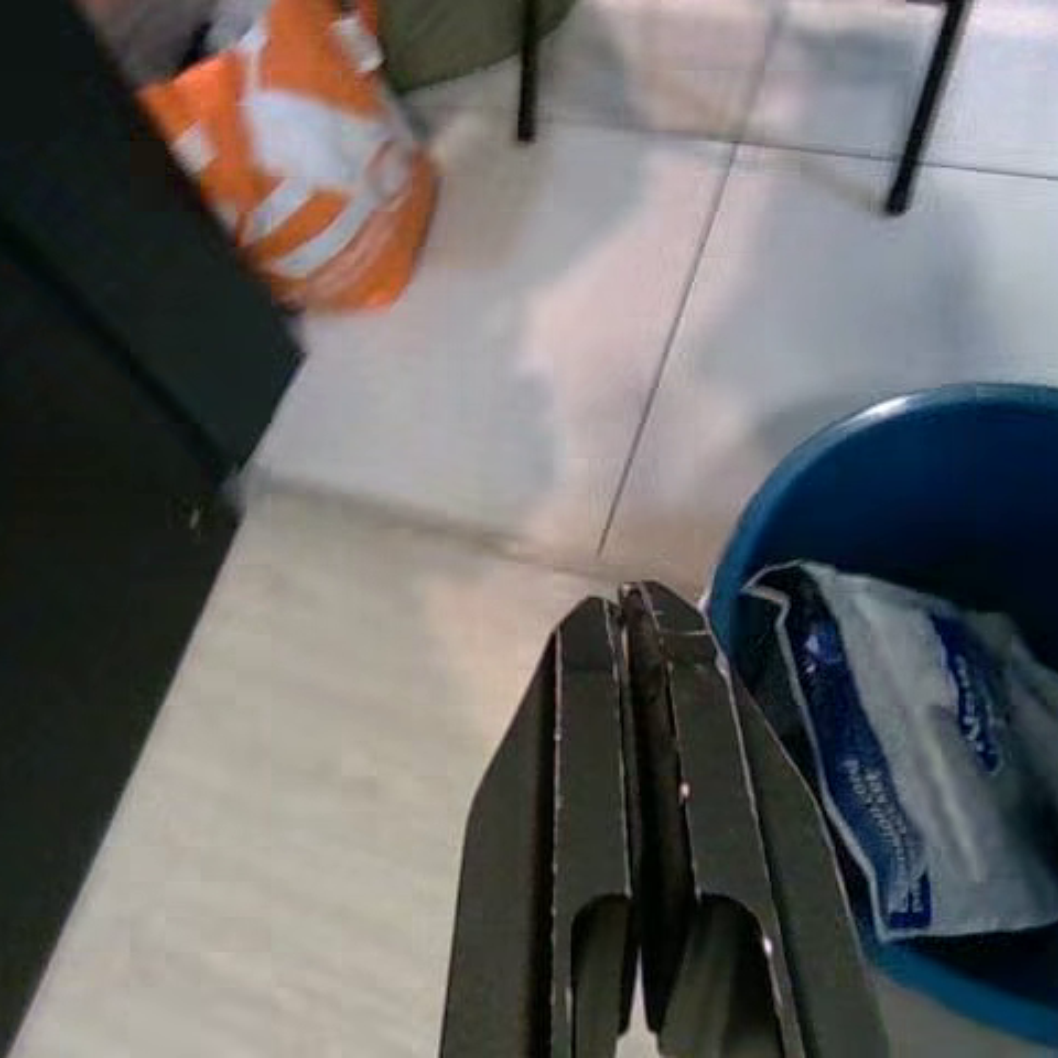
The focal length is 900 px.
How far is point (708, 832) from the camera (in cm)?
7.0
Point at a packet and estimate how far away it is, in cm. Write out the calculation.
Pixel: (907, 737)
Edges: (903, 588), (1024, 929)
Size in pixels = √((1024 - 903)² + (929 - 588)²) = 362 px
Physical size ≈ 18.3 cm
Distance from the camera = focal length × physical size / size in pixels = 900 × 18.3 / 362 = 45.5 cm
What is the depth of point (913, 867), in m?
0.391
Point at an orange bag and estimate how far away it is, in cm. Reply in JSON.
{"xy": [311, 153], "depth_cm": 74.3}
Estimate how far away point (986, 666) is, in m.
0.567
